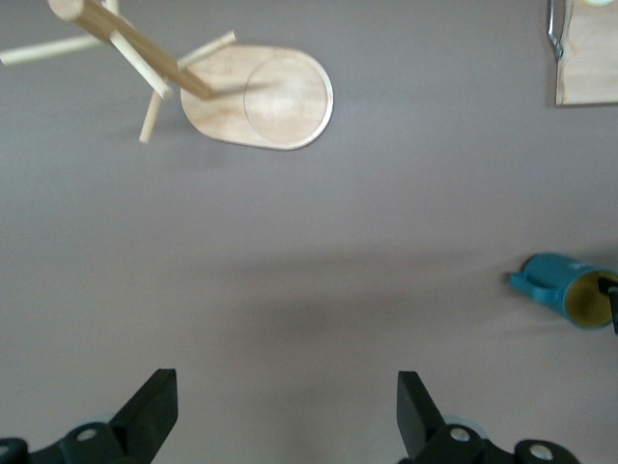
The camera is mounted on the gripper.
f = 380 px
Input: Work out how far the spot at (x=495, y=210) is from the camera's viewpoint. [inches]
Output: 21.4 in
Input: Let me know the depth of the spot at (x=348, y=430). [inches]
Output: 24.2 in
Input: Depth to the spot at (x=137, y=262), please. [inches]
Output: 23.1 in
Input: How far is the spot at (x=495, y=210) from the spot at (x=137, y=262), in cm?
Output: 54.9 cm
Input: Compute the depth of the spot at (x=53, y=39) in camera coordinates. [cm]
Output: 53.7 cm
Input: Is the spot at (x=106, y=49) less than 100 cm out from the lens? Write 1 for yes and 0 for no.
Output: 1
